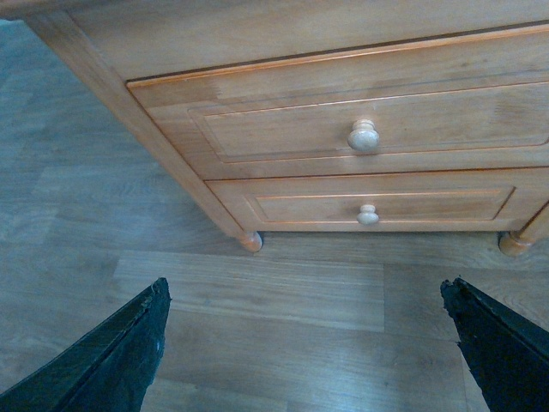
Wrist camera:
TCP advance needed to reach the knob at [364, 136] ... 18.4 centimetres
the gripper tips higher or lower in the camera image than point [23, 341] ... higher
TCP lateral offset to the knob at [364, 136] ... right by 6.2 centimetres
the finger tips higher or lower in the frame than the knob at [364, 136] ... lower
